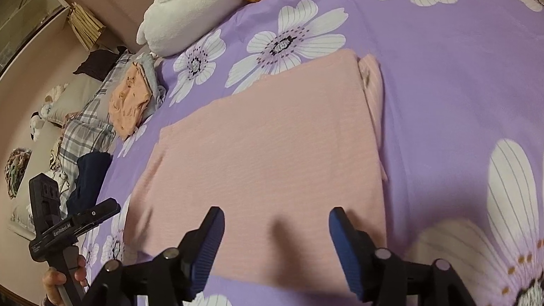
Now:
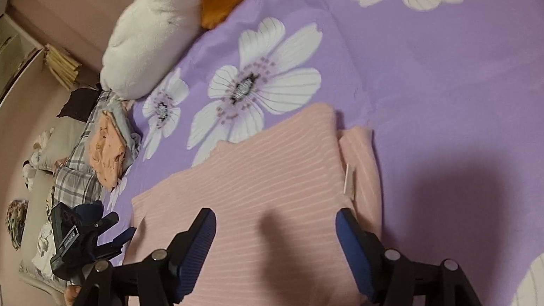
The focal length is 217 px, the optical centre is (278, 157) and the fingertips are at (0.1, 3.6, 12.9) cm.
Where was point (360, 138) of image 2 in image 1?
[374, 64]
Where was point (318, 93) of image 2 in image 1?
[343, 47]
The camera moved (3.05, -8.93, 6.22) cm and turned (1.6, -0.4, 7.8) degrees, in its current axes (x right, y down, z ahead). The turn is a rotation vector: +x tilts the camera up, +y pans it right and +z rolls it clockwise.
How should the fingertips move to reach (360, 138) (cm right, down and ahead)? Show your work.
Same point in image 1: (374, 64)
Lens distortion: too large to triangulate
Depth ≈ 12.6 cm
Right of the camera ≈ 5.0 cm
Down from the camera ≈ -1.1 cm
Offset = (right, down, depth) - fingertips = (5.0, -1.1, 12.6) - (0.1, 3.6, 12.9) = (4.9, -4.7, -0.3) cm
Would closing now pinch that exact spot? no
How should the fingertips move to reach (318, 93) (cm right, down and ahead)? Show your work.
Same point in image 1: (343, 47)
Lens distortion: too large to triangulate
Depth ≈ 19.2 cm
Right of the camera ≈ 3.7 cm
Down from the camera ≈ -5.9 cm
Offset = (right, down, depth) - fingertips = (3.7, -5.9, 19.2) - (0.1, 3.6, 12.9) = (3.6, -9.5, 6.3) cm
Would closing now pinch that exact spot? no
